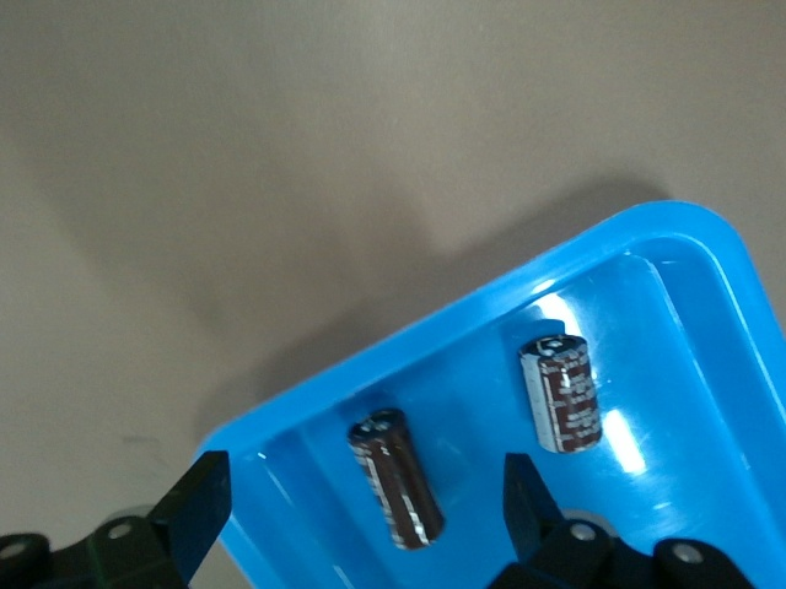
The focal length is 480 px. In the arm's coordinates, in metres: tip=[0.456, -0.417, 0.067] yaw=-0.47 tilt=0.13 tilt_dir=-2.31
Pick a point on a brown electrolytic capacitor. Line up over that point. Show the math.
Brown electrolytic capacitor: pixel (381, 441)
Going straight down, the gripper lands at: (380, 394)
Gap right in the image ≈ 0.002 m
Gap up in the image ≈ -0.010 m
Image right, in the arm's axes = (cos(yaw), sin(yaw)) = (cos(-0.47), sin(-0.47)) = (0.892, -0.453)
Image up, in the arm's axes = (-sin(yaw), cos(yaw)) = (0.453, 0.892)
Move = gap right × image right + gap up × image up = 0.002 × (0.892, -0.453) + (-0.010) × (0.453, 0.892) = (-0.003, -0.010) m
Goal = tip + move = (0.456, -0.417) + (-0.003, -0.010) = (0.453, -0.427) m
Length of the move = √((-0.003)² + (-0.010)²) = 0.010 m
Lined up before moving (within 0.02 m)? 0.010 < 0.02, so yes
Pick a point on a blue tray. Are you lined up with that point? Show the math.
Blue tray: pixel (658, 287)
Going straight down, the gripper lands at: (380, 394)
Gap right in the image ≈ 0.130 m
Gap up in the image ≈ 0.053 m
Image right, in the arm's axes = (cos(yaw), sin(yaw)) = (cos(-0.47), sin(-0.47)) = (0.892, -0.453)
Image up, in the arm's axes = (-sin(yaw), cos(yaw)) = (0.453, 0.892)
Move = gap right × image right + gap up × image up = 0.130 × (0.892, -0.453) + 0.053 × (0.453, 0.892) = (0.140, -0.012) m
Goal = tip + move = (0.456, -0.417) + (0.140, -0.012) = (0.596, -0.429) m
Length of the move = √(0.140² + (-0.012)²) = 0.141 m
Lined up (within 0.02 m)? 0.141 ≥ 0.02, so no
